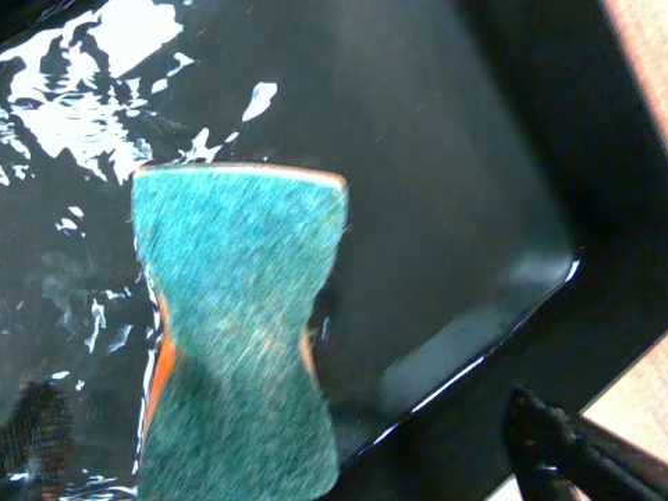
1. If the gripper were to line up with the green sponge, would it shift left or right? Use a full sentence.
In this image, the green sponge sits on the gripper's left.
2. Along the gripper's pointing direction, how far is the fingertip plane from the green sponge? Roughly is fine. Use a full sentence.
The axial distance from the jaws to the green sponge is 35 millimetres.
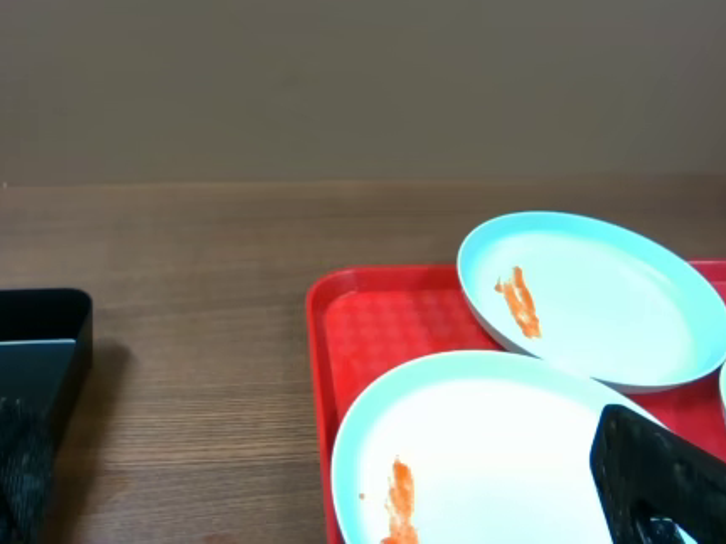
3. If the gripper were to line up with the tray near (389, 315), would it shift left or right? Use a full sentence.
In this image, the tray near (389, 315) sits on the gripper's right.
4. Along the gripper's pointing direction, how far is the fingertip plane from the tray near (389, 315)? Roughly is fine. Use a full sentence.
The axial distance from the jaws to the tray near (389, 315) is 263 millimetres.
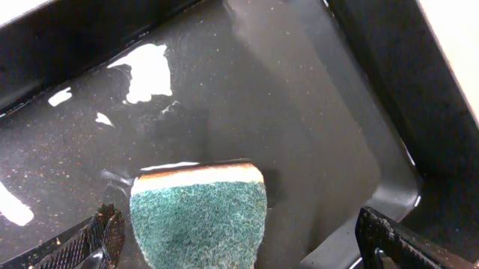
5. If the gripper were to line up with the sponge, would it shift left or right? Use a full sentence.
In this image, the sponge sits on the gripper's left.
